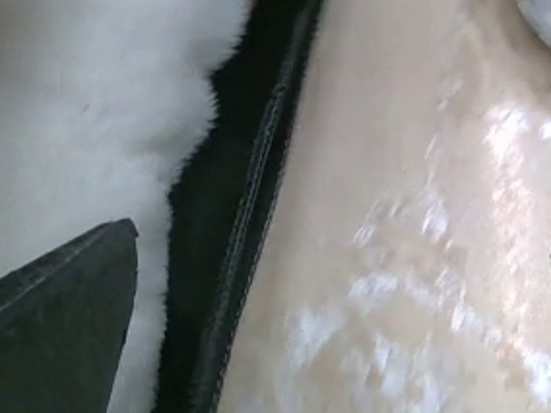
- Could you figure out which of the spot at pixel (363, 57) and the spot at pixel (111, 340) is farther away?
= spot at pixel (363, 57)
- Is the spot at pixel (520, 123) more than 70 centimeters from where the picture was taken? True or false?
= false
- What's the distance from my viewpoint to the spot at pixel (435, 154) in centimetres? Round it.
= 34
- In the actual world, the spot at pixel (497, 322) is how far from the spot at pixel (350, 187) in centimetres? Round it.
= 9
